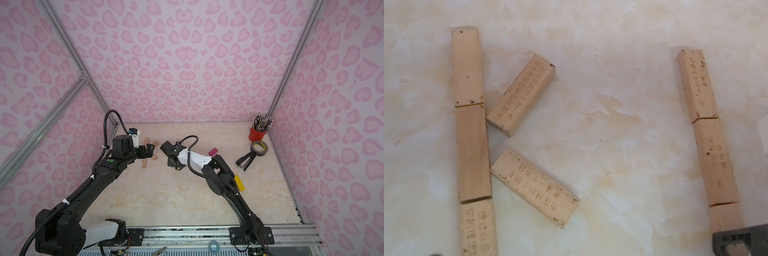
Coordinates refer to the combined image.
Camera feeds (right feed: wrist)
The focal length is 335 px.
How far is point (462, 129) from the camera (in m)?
0.285
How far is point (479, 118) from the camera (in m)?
0.291
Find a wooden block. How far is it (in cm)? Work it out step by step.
Location: (469, 70)
Opposite edges: (466, 27), (468, 104)
Apparent size = √((468 - 466)² + (104 - 27)²) = 77 px
Real size ≈ 7.6 cm
Distance = focal length × real size / apparent size = 335 × 7.6 / 77 = 33.1 cm
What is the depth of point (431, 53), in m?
0.324
